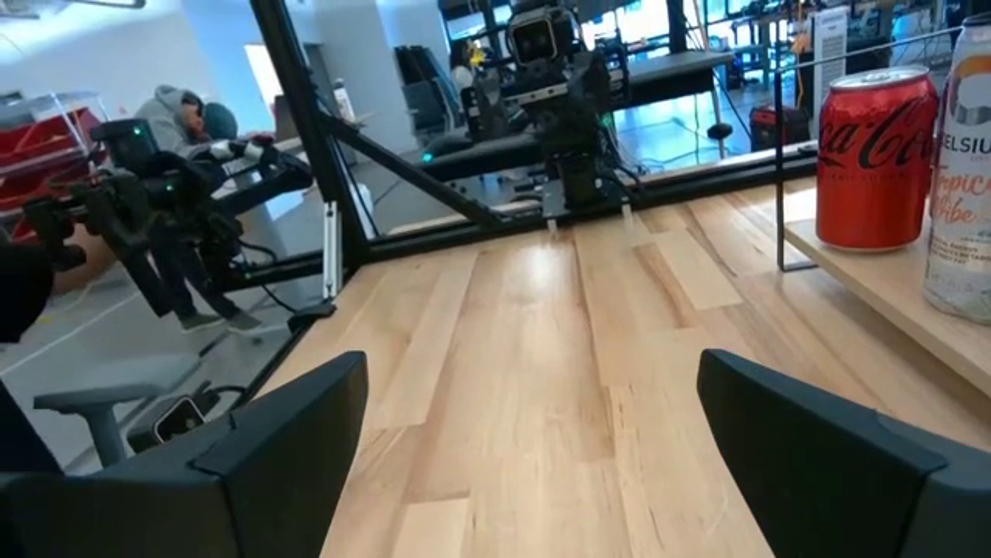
Prompt: Along the tool's pointing axis, how far past the tip is the red can? Reply in plain English.
Response: Along where the gripper points, the separation between its tips and the red can is 24.9 centimetres.

Prompt: To center the red can on the gripper's axis, what sideways and vertical motion is required? Reply in plain English.
Response: Getting the TCP in line with the red can takes 24.4 centimetres right and 5.2 centimetres up.

